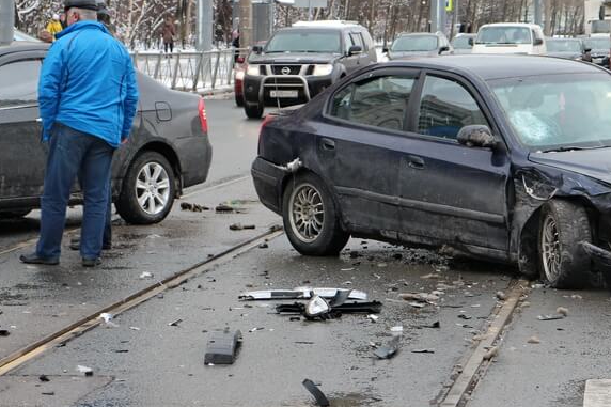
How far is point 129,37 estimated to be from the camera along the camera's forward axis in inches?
2008

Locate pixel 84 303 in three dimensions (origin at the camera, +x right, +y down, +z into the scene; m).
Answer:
(-1.30, 0.59, 9.04)

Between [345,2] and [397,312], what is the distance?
62511mm

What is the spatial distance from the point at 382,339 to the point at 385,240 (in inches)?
98.2

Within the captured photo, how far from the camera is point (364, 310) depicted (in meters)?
8.73

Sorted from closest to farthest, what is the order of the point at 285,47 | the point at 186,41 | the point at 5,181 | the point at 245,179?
1. the point at 5,181
2. the point at 245,179
3. the point at 285,47
4. the point at 186,41

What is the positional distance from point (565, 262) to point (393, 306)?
108 centimetres

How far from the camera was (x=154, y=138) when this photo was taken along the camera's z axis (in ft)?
42.4

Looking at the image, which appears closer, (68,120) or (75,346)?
(75,346)

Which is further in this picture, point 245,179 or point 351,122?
point 245,179

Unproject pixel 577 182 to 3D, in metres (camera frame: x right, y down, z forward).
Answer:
(1.63, -0.13, 9.05)

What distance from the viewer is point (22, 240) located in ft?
38.9

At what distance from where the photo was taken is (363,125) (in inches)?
421

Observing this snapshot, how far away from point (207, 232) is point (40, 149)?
4.90 feet

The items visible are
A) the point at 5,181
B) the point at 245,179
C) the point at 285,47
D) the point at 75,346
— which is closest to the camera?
the point at 75,346

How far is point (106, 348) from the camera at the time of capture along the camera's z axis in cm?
774

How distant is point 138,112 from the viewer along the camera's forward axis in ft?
42.1

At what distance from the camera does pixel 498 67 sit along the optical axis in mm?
10373

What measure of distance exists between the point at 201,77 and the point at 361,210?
2825 centimetres

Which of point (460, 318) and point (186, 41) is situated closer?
point (460, 318)

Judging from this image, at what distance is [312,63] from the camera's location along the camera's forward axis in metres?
28.8

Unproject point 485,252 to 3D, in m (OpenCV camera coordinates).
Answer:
(1.15, 0.31, 9.66)

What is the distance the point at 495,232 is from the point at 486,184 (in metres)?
0.31
